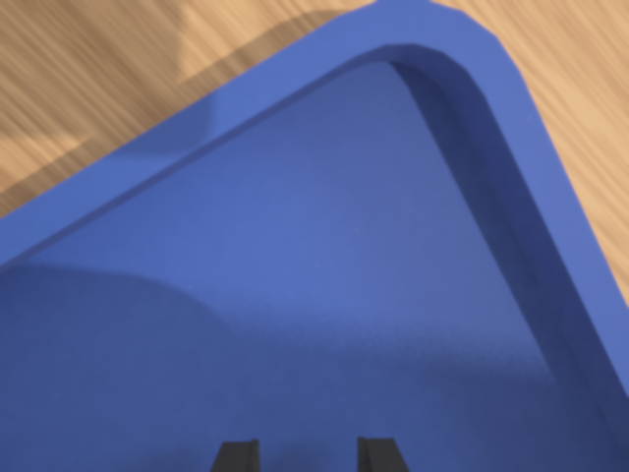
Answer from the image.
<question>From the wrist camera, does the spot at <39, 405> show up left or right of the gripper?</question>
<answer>It's left for the spot at <39, 405>.</answer>
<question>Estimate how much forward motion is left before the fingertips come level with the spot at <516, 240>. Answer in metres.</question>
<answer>Around 0.012 metres to go.</answer>
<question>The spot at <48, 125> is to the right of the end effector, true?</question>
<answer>no</answer>
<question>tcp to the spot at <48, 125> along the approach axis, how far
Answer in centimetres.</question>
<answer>Roughly 1.9 centimetres ahead of the tips.</answer>
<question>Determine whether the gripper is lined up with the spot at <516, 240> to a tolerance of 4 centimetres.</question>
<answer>no</answer>
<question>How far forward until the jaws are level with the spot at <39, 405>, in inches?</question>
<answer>It's 0.5 inches.</answer>
